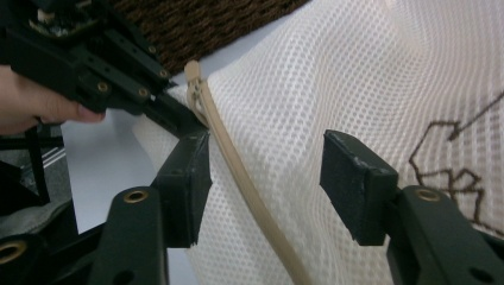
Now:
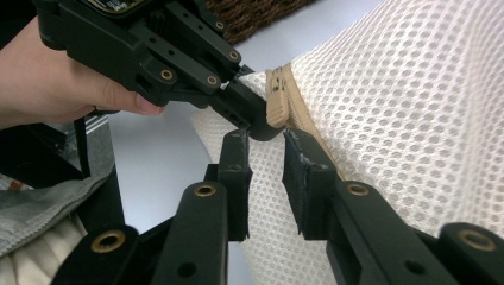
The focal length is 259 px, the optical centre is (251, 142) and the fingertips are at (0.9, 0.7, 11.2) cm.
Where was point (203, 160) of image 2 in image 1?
[148, 169]
